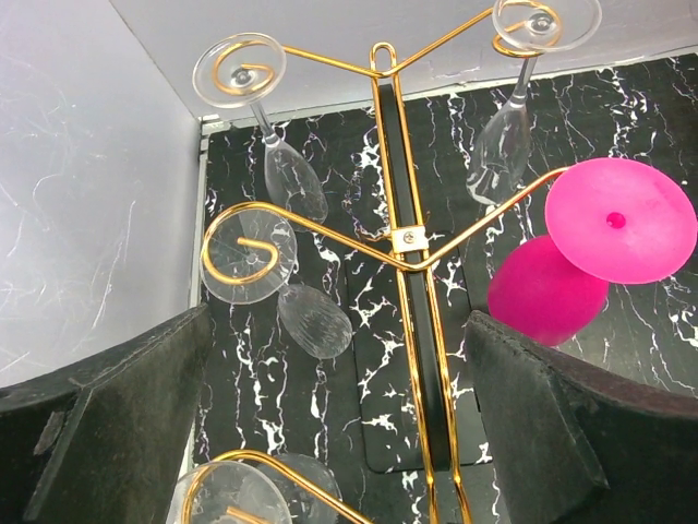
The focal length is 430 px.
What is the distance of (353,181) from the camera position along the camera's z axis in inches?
23.41

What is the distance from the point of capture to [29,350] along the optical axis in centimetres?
34.5

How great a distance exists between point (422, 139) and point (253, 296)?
442mm

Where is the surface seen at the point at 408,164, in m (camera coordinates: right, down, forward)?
(0.043, -0.063, 0.270)

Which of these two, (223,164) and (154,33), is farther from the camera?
(223,164)

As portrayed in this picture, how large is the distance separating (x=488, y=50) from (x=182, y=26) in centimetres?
41.2

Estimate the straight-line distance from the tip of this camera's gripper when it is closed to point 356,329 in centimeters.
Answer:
35.7

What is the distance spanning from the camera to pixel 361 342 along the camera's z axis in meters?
0.49

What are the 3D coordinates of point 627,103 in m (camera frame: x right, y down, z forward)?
(0.386, -0.218, 0.569)

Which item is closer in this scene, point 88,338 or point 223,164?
point 88,338

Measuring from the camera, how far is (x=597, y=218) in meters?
0.23

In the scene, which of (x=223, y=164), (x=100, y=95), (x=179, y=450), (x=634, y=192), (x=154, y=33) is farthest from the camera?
(x=223, y=164)

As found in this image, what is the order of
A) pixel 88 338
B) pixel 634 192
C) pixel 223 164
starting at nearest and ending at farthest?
pixel 634 192
pixel 88 338
pixel 223 164

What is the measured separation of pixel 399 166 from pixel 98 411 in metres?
0.23

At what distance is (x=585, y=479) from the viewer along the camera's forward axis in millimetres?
74

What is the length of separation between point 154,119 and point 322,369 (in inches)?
15.61

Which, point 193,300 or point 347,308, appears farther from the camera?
point 193,300

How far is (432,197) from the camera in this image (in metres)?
0.57

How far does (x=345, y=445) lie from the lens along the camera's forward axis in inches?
18.65

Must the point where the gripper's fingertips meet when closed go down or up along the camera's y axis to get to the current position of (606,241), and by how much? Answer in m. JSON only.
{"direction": "up", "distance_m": 0.031}

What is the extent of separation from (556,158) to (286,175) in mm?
366

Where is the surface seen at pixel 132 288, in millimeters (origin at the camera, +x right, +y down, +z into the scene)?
(-238, 27, 485)

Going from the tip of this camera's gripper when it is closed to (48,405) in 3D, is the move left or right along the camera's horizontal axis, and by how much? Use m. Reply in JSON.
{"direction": "left", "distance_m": 0.045}

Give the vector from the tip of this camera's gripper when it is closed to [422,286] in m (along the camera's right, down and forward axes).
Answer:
(0.047, -0.007, 0.088)

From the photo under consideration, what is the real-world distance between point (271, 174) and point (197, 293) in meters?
0.24

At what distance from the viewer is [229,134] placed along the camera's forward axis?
661 mm

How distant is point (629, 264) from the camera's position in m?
0.22
